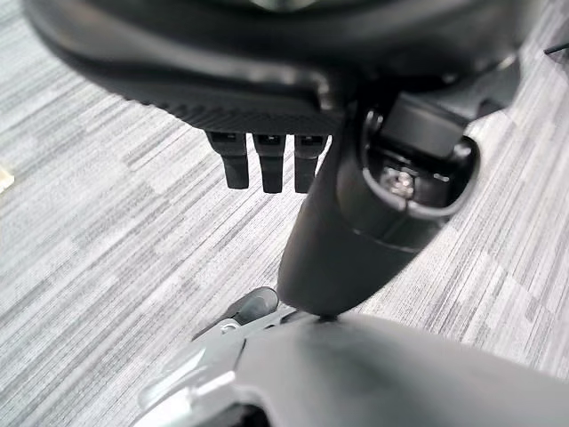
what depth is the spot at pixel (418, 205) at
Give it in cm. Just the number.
5.5
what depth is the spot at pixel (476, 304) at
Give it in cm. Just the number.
76.2
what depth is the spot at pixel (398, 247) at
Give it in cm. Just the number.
6.4
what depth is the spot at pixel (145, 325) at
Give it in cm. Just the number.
54.4
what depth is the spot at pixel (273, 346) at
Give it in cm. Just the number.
9.2
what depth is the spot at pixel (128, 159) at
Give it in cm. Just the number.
60.0
